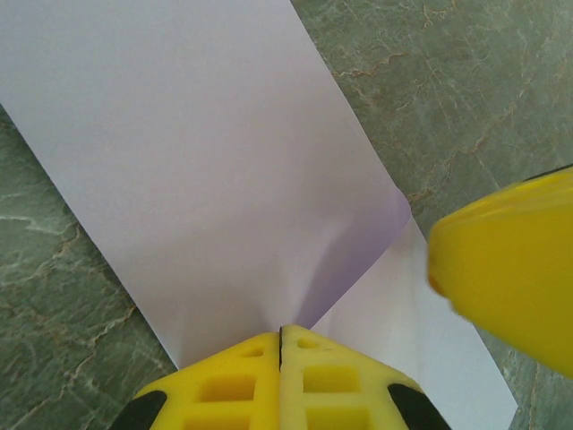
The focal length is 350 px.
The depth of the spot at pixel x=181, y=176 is 0.093 metres.
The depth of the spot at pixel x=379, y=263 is 0.123 metres.
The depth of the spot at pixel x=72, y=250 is 0.078 metres.
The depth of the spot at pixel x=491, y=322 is 0.062 metres.
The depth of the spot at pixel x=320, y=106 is 0.125 metres.
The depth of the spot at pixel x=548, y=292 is 0.055 metres.
